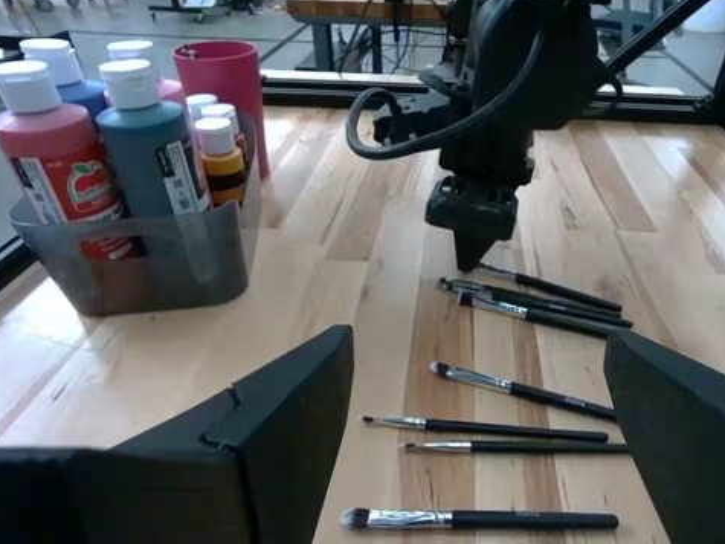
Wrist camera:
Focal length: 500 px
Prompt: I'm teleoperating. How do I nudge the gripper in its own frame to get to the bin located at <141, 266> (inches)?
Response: 8.4 left; 2.1 down; 8.6 forward

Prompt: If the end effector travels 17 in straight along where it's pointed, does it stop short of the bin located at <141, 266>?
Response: No.

